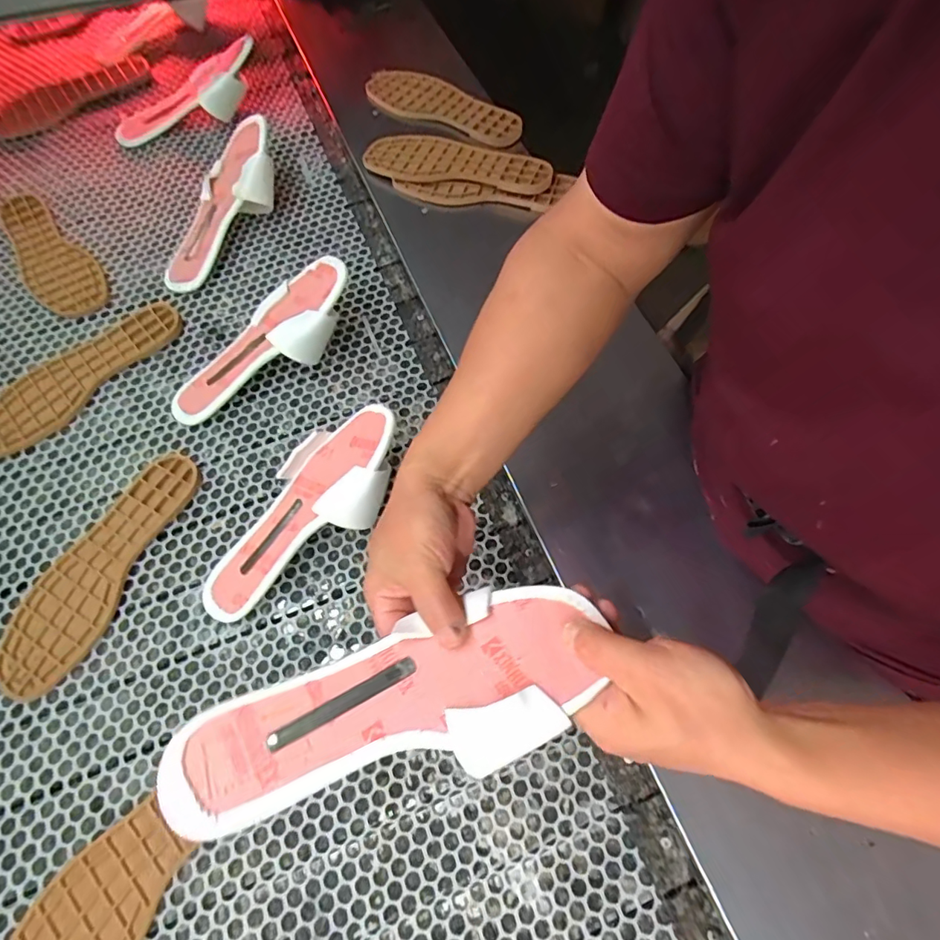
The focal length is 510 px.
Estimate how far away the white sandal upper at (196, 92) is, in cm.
79.1
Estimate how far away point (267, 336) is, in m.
0.574
